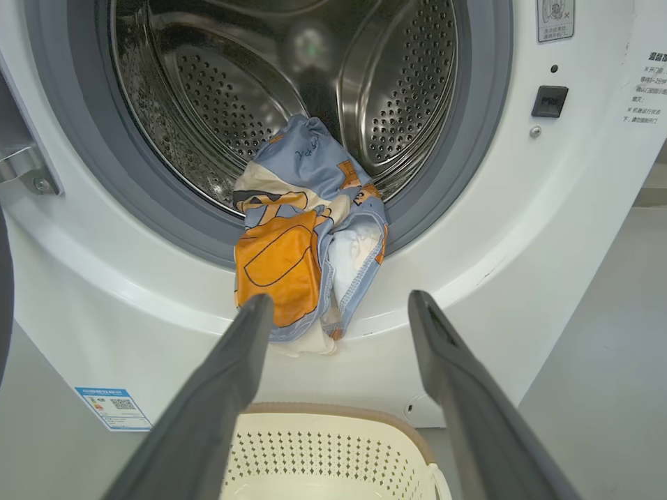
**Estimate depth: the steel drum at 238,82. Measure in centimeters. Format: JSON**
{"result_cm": 54.4}

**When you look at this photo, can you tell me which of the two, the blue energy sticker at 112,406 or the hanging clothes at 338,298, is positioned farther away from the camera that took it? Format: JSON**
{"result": "blue energy sticker"}

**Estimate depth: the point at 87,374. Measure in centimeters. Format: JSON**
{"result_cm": 38.1}

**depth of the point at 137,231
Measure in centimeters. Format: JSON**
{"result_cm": 29.4}

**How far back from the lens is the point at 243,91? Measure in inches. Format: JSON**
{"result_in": 21.7}

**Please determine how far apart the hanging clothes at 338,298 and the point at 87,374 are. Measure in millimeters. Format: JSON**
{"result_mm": 302}

